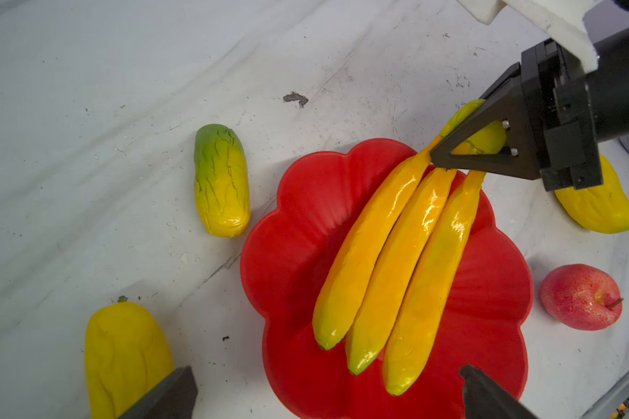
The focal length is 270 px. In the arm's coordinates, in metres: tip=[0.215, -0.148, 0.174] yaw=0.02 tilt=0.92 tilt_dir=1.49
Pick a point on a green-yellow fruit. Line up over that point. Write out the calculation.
Green-yellow fruit: at (221, 182)
Where the gripper would land: (305, 379)
Gap right in the image ~ -0.080 m
Gap up in the image ~ 0.146 m
Image right, in the arm's axes = (cos(yaw), sin(yaw)) = (cos(0.02), sin(0.02)) = (1.000, 0.020)
Image up, in the arm's axes = (-sin(yaw), cos(yaw)) = (-0.020, 1.000)
Move = gap right * image right + gap up * image up = -0.080 * (1.000, 0.020) + 0.146 * (-0.020, 1.000) = (-0.083, 0.144) m
Target = tip + move = (0.215, -0.148) + (-0.083, 0.144) = (0.132, -0.004) m
Length of the move = sqrt((-0.083)**2 + 0.144**2) = 0.166 m
Lined up already (within 0.02 m)? 0.166 >= 0.02, so no
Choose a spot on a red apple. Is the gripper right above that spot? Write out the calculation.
Red apple: at (580, 296)
Where the gripper would land: (305, 379)
Gap right in the image ~ 0.255 m
Gap up in the image ~ 0.063 m
Image right, in the arm's axes = (cos(yaw), sin(yaw)) = (cos(0.02), sin(0.02)) = (1.000, 0.020)
Image up, in the arm's axes = (-sin(yaw), cos(yaw)) = (-0.020, 1.000)
Move = gap right * image right + gap up * image up = 0.255 * (1.000, 0.020) + 0.063 * (-0.020, 1.000) = (0.254, 0.068) m
Target = tip + move = (0.215, -0.148) + (0.254, 0.068) = (0.469, -0.080) m
Length of the move = sqrt(0.254**2 + 0.068**2) = 0.263 m
Lined up (within 0.02 m)? 0.263 >= 0.02, so no
